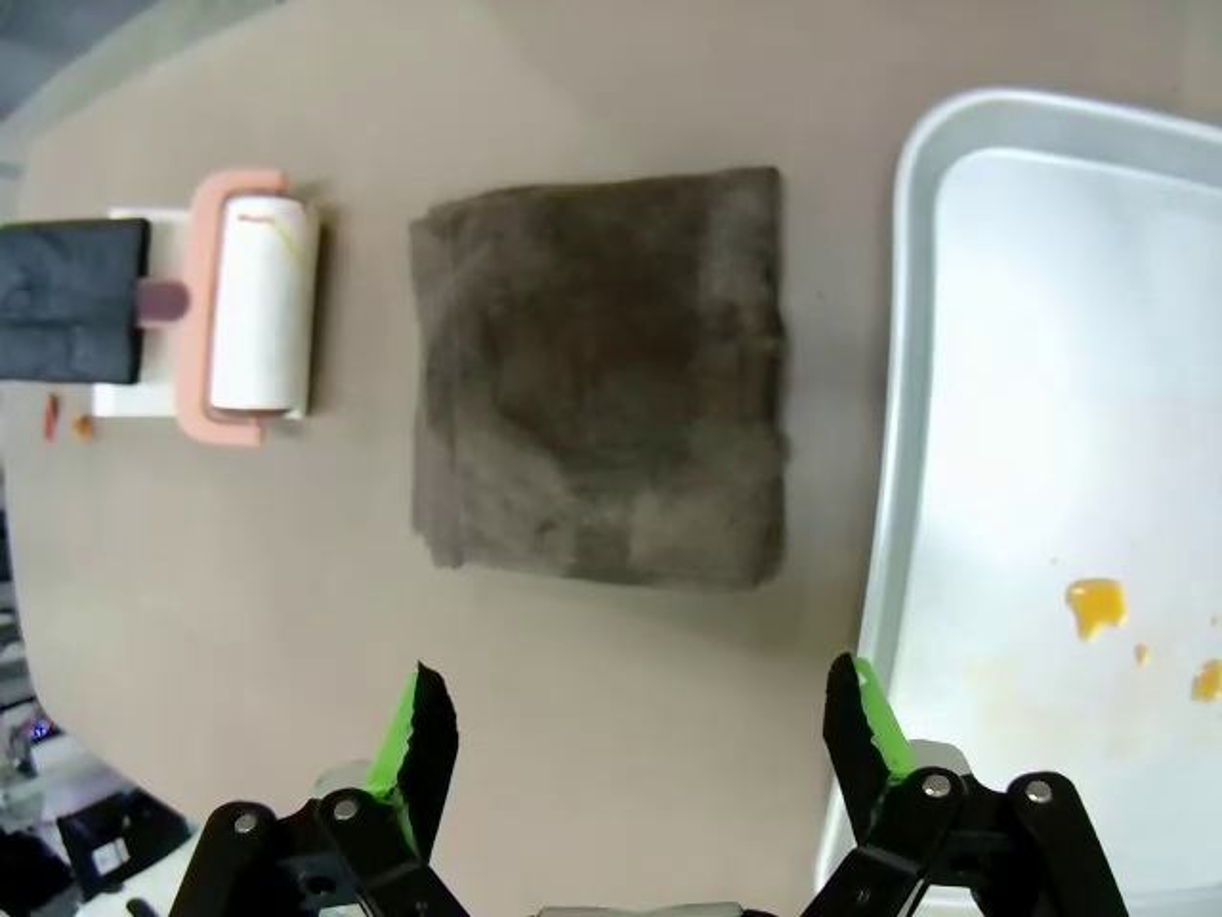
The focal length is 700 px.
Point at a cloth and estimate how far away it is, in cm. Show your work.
Position in the image: (600, 440)
Edges: (595, 185), (598, 578)
Span in pixels = √((598 - 595)² + (578 - 185)²) = 393 px
Physical span ≈ 17.5 cm
Depth = focal length × physical span / span in pixels = 700 × 17.5 / 393 = 31.2 cm
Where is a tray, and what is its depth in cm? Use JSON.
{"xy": [1054, 447], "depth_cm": 21.8}
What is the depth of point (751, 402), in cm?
25.9
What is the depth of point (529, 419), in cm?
31.3
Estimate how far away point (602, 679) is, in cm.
31.7
